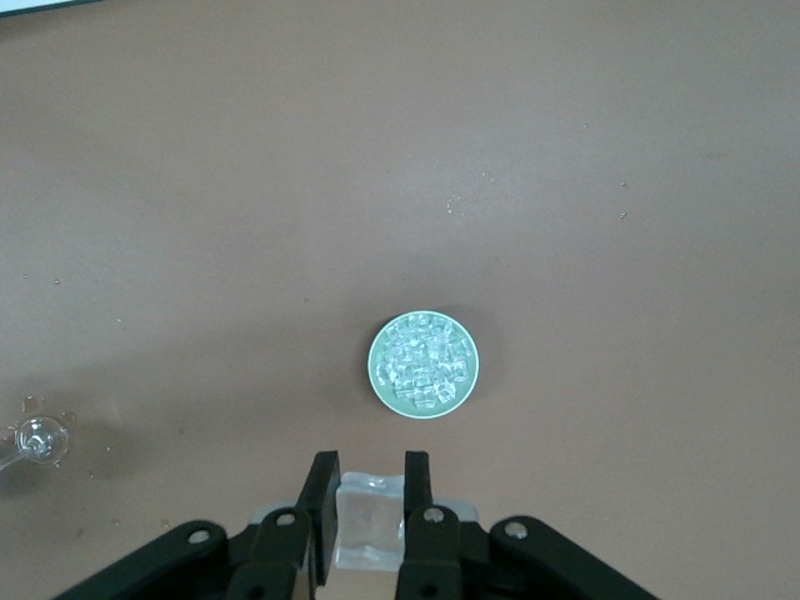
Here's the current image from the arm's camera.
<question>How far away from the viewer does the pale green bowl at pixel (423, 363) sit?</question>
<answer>605 mm</answer>
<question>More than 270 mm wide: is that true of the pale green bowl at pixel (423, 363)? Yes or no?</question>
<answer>No</answer>
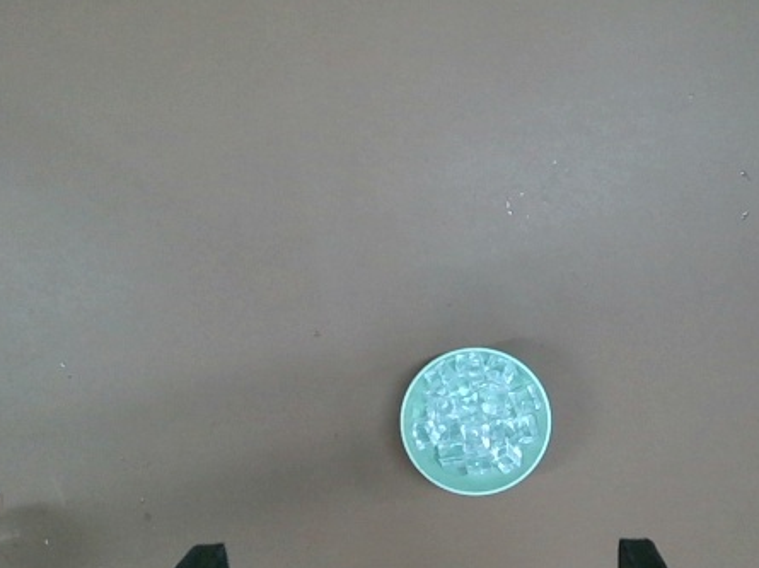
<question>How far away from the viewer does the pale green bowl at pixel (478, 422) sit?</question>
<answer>606 mm</answer>
